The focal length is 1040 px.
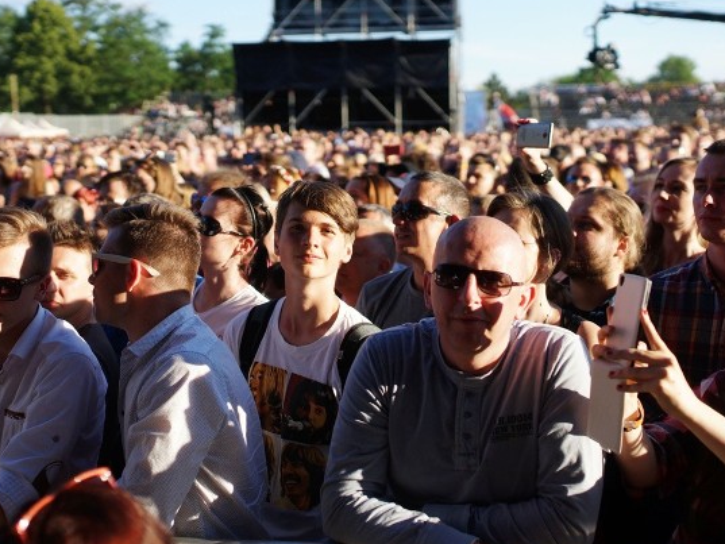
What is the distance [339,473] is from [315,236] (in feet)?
4.67

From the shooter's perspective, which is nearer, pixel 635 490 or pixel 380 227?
pixel 635 490

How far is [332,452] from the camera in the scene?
2634 millimetres

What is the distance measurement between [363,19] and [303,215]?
3603 cm

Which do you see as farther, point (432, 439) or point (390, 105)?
point (390, 105)

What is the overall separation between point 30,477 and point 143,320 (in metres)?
0.54

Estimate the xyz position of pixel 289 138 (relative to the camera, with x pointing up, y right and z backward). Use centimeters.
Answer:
(325, -177, -2505)

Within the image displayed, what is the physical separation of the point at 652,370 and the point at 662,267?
12.0 ft

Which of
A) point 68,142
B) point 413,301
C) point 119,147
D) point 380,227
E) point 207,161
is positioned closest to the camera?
point 413,301

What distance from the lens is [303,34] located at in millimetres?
38967

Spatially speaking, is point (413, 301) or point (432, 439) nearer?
point (432, 439)

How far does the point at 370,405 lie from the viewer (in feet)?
8.57

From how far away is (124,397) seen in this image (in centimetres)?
286

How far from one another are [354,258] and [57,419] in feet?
8.33

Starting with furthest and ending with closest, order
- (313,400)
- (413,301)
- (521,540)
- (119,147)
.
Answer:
1. (119,147)
2. (413,301)
3. (313,400)
4. (521,540)

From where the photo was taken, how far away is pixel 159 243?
120 inches

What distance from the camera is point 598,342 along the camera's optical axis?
2.30 metres

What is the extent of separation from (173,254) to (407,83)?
3223cm

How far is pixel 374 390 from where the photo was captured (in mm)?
2622

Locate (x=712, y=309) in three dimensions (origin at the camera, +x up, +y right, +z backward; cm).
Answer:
(-14, 129, -392)

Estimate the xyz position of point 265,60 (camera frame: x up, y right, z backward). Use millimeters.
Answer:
(7234, -3315, -35049)

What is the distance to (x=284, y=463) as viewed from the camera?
336cm

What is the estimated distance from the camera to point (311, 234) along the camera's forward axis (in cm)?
387
